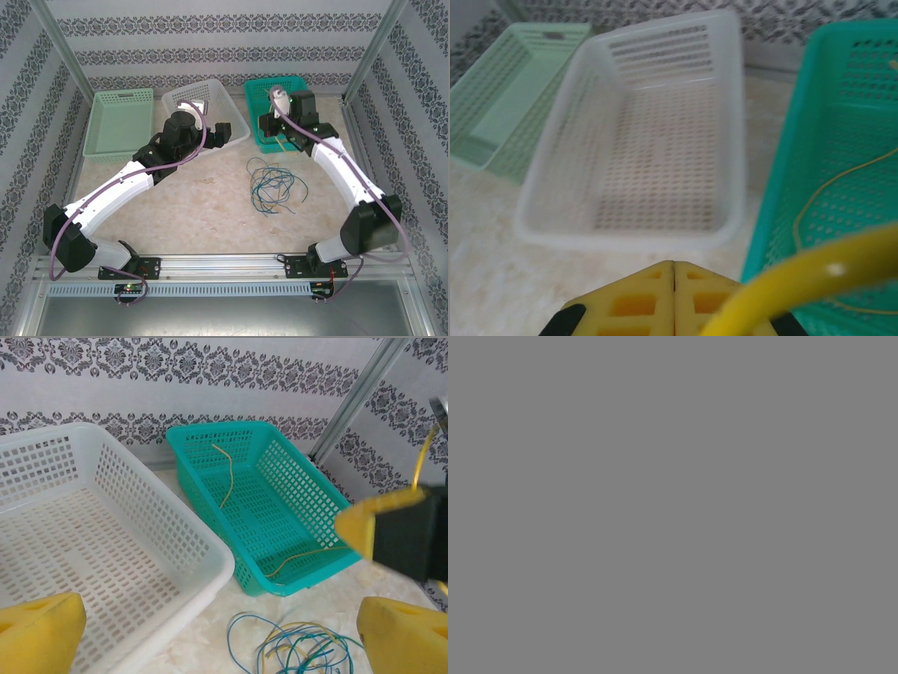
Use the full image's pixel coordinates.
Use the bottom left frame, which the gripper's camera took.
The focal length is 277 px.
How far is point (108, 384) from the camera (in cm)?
44.2
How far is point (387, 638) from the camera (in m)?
0.080
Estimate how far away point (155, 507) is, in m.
0.408
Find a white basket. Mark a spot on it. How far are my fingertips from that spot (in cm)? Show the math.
Where the fingertips would meet: at (221, 608), depth ≈ 9.4 cm
White basket: at (154, 513), depth ≈ 41.4 cm
Forward = object depth − fingertip depth = 41.4 − 9.4 = 32.0 cm
Right of the fingertips ≈ -9.8 cm
Down from the fingertips ≈ -2.7 cm
Straight-line distance = √(forward² + right² + down²) = √(32.0² + (-9.8)² + (-2.7)²) = 33.6 cm
